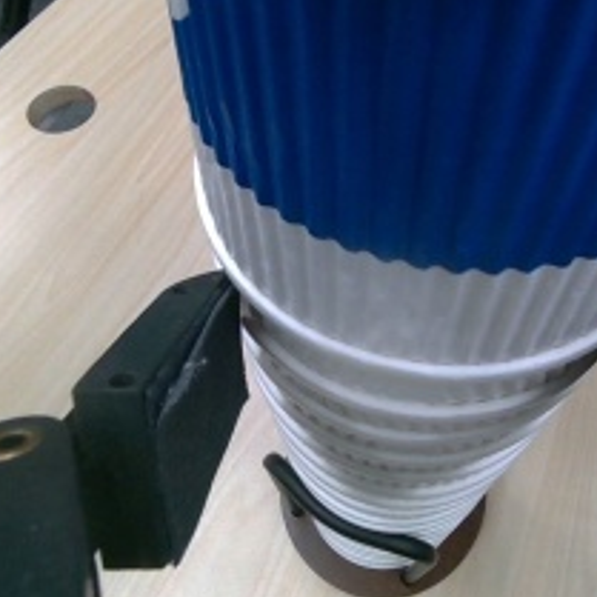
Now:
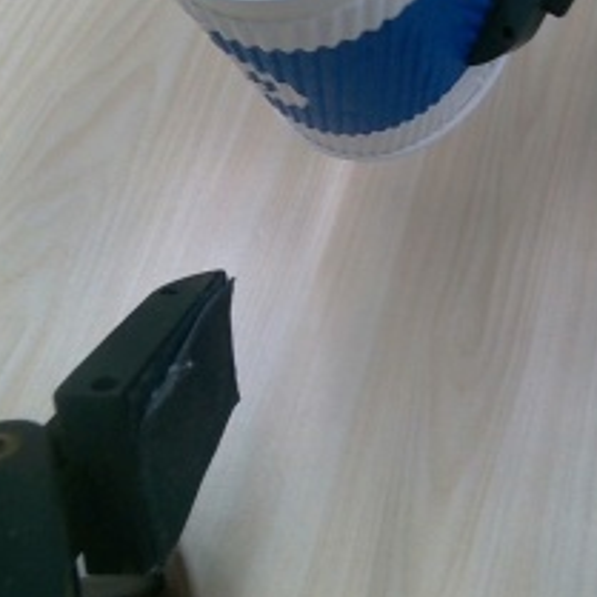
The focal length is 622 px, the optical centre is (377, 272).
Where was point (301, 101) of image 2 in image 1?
moved
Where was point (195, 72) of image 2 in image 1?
hidden
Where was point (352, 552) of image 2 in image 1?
[569, 467]
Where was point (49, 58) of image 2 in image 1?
hidden
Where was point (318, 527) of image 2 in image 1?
[548, 450]
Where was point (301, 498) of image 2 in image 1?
[538, 433]
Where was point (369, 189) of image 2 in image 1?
hidden
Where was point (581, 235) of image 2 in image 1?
out of view
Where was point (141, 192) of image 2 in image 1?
hidden
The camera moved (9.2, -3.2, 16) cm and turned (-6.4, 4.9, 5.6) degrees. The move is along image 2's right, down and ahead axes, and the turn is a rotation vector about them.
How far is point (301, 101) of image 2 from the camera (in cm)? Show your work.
In image 1: it moved, so can't triangulate
Depth ≈ 12.5 cm
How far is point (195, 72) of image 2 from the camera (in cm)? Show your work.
In image 1: hidden, so can't triangulate
Depth ≈ 28.0 cm
